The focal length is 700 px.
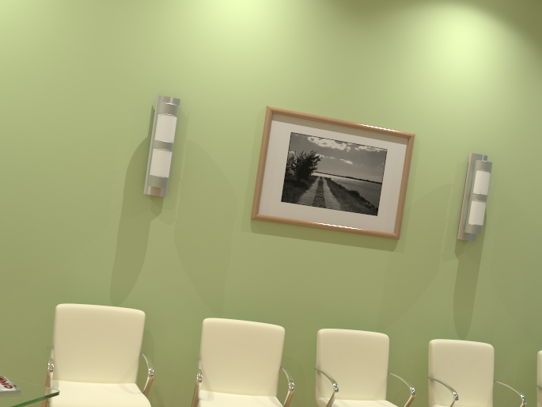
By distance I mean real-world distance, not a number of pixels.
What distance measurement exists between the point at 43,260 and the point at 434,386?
8.20ft

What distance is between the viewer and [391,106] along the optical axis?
178 inches

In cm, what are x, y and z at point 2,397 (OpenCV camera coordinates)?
(-113, 82, 299)

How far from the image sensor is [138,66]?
413 cm

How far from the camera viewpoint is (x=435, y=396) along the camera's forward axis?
436cm

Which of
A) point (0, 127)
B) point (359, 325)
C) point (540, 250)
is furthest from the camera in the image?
point (540, 250)

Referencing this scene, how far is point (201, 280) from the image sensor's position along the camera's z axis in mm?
4259

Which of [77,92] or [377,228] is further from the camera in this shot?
[377,228]

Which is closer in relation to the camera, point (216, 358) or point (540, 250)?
point (216, 358)

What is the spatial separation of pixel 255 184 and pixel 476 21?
184 centimetres

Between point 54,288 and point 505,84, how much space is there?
3.16 m

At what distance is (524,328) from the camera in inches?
189

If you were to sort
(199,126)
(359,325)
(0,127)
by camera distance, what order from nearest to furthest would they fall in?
(0,127) < (199,126) < (359,325)

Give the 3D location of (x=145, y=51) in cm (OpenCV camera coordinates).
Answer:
(-73, -88, 414)

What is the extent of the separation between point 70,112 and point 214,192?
36.9 inches

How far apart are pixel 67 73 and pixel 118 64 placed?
284 mm

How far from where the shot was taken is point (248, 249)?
170 inches

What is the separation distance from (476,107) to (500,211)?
28.5 inches

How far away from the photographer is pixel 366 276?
4.51m

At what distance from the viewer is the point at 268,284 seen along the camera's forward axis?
4.36 metres

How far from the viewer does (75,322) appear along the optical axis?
12.8 ft

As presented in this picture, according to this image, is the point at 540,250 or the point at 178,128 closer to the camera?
the point at 178,128

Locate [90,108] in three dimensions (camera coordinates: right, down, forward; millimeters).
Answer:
(-1027, -538, 4076)
